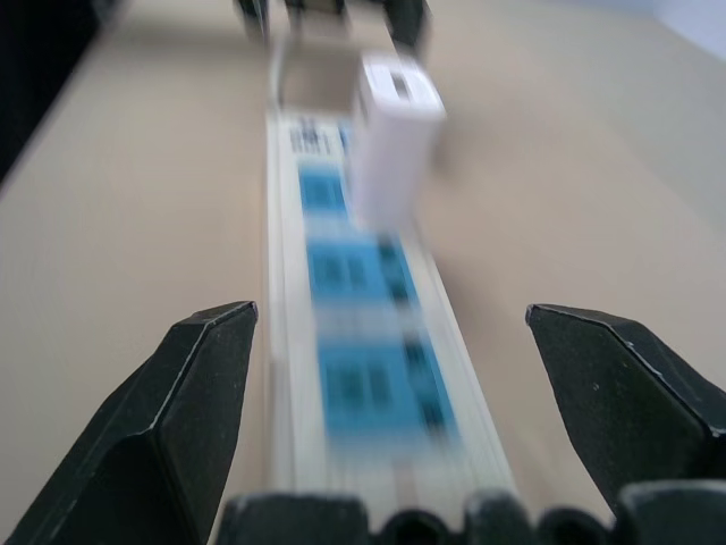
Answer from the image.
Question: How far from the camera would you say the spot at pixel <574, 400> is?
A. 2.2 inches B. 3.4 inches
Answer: B

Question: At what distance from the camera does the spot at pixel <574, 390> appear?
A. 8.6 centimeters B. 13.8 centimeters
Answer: A

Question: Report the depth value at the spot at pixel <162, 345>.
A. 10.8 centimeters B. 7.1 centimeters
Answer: B

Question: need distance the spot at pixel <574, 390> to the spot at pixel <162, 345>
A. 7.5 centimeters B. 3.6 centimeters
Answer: A

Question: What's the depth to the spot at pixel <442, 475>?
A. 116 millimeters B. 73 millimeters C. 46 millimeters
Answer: A

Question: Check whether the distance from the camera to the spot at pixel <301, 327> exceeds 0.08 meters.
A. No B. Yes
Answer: B

